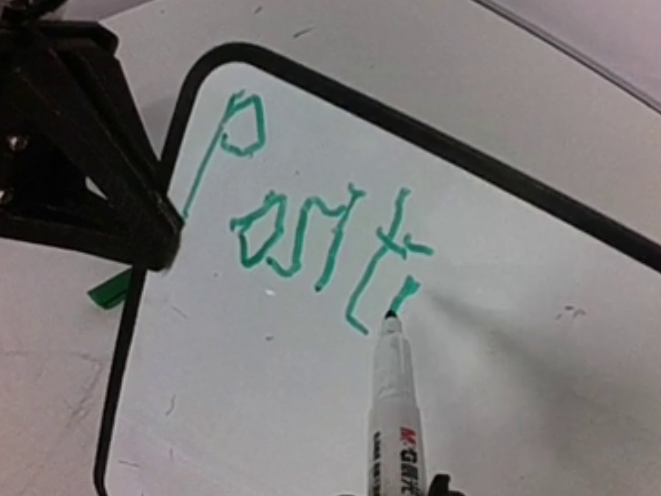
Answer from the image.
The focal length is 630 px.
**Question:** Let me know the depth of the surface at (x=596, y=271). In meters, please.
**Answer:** 0.132m

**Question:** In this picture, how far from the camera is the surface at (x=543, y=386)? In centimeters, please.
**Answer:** 14.4cm

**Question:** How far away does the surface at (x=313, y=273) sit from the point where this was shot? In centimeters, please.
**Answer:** 16.9cm

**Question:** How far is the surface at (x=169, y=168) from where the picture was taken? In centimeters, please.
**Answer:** 18.8cm

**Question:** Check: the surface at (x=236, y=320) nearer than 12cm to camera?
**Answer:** no

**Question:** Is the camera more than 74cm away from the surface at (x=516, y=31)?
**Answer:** no

